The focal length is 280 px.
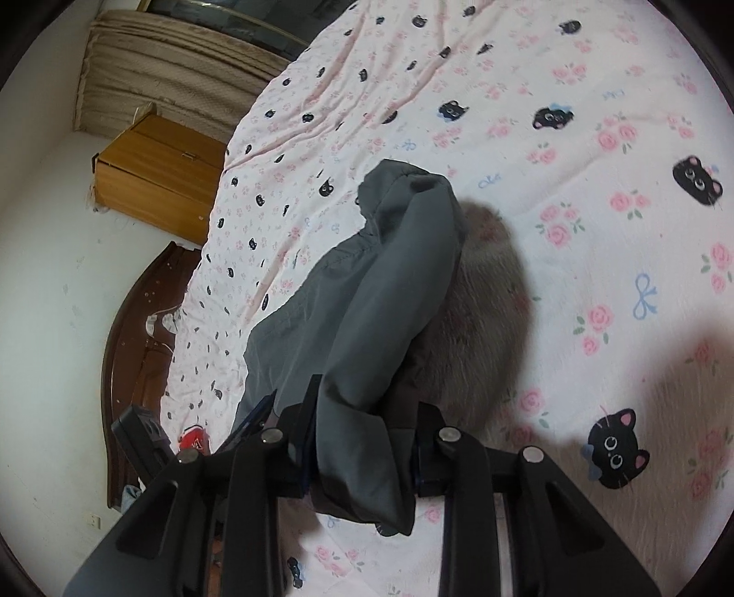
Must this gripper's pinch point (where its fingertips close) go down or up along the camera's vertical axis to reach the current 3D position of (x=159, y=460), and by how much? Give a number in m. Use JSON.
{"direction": "down", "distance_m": 0.074}

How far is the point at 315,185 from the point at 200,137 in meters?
1.946

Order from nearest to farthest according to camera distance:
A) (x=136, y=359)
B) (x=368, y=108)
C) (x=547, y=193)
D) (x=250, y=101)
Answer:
(x=547, y=193), (x=368, y=108), (x=136, y=359), (x=250, y=101)

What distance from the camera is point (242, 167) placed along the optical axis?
0.691 m

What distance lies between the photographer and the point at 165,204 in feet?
4.695

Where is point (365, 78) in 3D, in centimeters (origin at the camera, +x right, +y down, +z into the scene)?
(1.4, -47.5, 44.0)

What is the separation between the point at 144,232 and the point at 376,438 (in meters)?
2.203

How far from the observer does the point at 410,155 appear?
9.72 inches

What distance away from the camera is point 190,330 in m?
1.087

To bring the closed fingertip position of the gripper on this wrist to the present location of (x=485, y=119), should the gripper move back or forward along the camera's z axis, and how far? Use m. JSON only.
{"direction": "forward", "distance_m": 0.049}

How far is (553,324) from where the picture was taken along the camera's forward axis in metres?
0.106

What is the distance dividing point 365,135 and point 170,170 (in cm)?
171.1

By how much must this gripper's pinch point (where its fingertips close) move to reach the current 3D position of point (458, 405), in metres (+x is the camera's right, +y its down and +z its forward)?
(0.050, 0.013, 0.003)

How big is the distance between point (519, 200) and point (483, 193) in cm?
3.1

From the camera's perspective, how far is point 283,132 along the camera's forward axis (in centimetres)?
59.9

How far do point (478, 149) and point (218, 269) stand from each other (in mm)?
856

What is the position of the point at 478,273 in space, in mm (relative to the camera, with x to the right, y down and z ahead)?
(67, -20, 148)

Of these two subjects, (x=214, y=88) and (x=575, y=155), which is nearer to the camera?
(x=575, y=155)

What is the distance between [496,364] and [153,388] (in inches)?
67.24

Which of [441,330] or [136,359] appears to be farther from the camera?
[136,359]

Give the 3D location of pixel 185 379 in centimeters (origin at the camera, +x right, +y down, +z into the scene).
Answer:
(-75.0, 30.5, 103.0)

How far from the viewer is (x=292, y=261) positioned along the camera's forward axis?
437 mm

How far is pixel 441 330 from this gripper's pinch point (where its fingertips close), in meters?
0.060

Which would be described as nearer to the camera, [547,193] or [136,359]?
[547,193]

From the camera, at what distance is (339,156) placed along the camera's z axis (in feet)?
1.400

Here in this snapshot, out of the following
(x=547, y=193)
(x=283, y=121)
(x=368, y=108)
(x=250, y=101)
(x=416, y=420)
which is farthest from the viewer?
(x=250, y=101)

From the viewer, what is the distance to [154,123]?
135.0 cm
